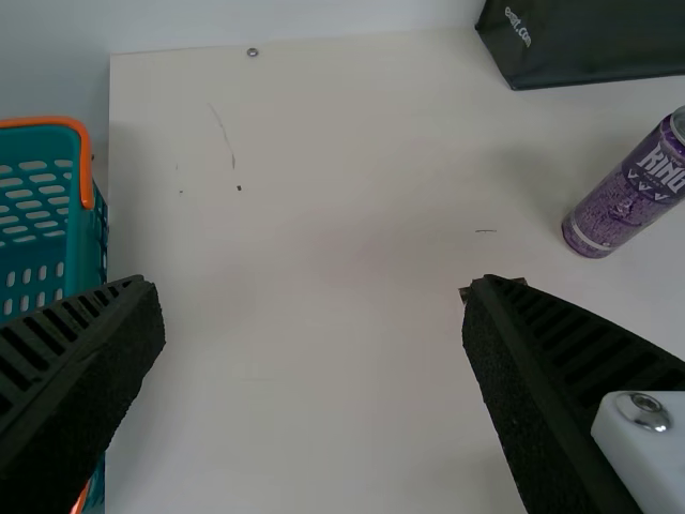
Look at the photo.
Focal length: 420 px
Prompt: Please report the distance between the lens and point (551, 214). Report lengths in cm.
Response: 44.3 centimetres

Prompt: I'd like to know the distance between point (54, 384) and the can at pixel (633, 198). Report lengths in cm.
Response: 40.4 centimetres

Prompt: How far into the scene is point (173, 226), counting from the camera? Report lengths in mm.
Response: 401 millimetres

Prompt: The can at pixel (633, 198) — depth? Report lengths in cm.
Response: 34.4 centimetres

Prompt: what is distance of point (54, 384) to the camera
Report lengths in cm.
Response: 7.5 centimetres

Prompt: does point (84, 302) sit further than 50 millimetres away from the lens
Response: yes

